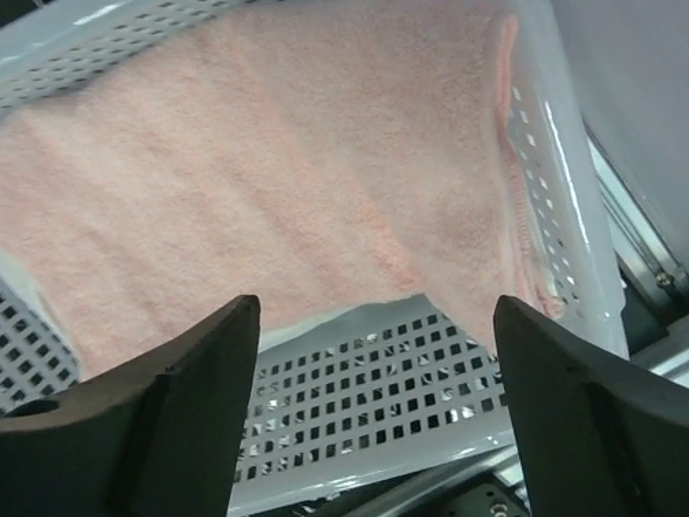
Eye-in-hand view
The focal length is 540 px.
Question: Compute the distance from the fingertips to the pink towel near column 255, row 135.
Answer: 14.8 cm

